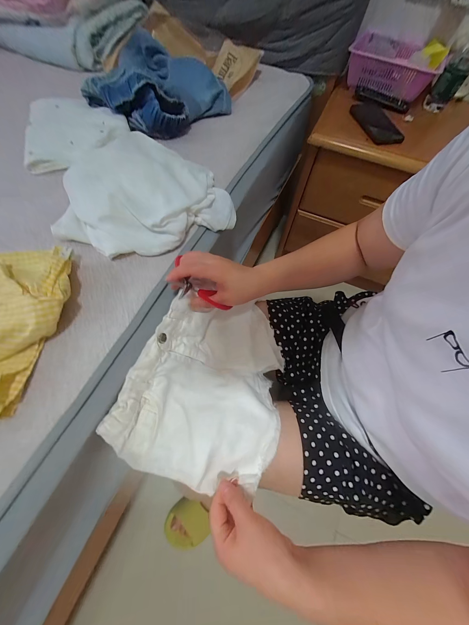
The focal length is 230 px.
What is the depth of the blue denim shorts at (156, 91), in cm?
55.4
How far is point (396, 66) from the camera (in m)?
0.618
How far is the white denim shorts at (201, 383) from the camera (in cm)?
34.5
